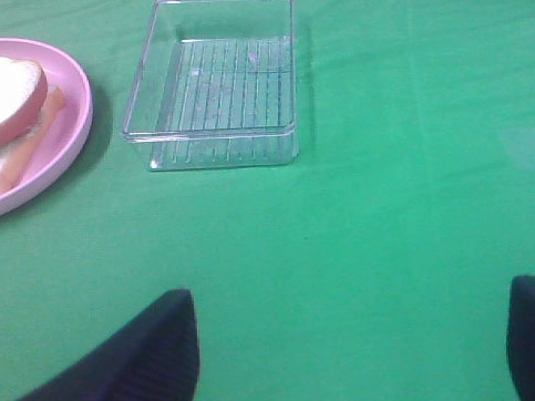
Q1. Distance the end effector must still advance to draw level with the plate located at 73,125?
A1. 14.4 inches

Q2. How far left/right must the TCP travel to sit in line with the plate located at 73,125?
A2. Left 8.8 inches

